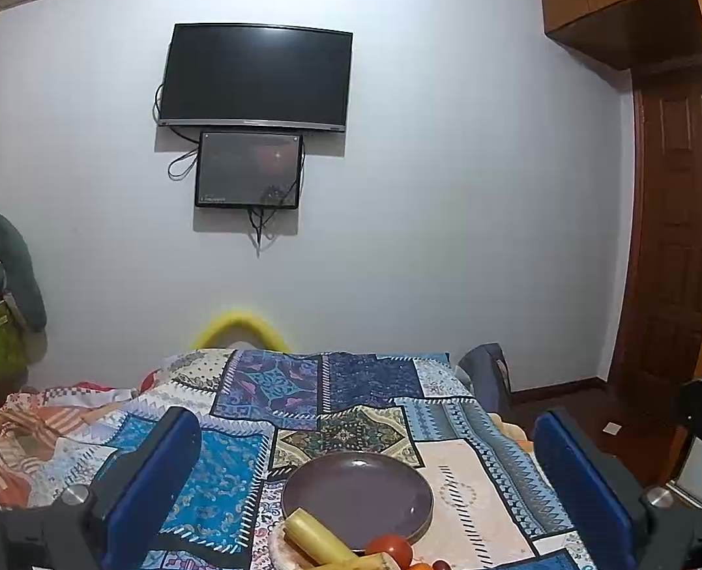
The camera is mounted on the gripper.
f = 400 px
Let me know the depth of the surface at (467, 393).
Roughly 797 mm from the viewpoint.

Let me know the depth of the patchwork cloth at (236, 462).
Roughly 545 mm from the viewpoint.

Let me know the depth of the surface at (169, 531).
Roughly 365 mm from the viewpoint.

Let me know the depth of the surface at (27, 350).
Roughly 1328 mm from the viewpoint.

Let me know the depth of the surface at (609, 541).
Roughly 62 mm from the viewpoint.

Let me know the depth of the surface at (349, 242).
Roughly 1615 mm from the viewpoint.

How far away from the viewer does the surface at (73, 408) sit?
Around 796 mm.

